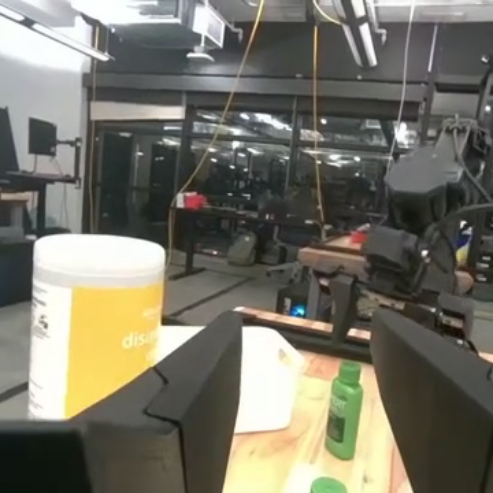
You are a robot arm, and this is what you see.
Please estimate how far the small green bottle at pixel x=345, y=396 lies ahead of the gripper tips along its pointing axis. 29.7 cm
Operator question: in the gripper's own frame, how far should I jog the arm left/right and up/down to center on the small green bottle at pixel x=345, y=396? Right 6.8 cm, down 25.4 cm
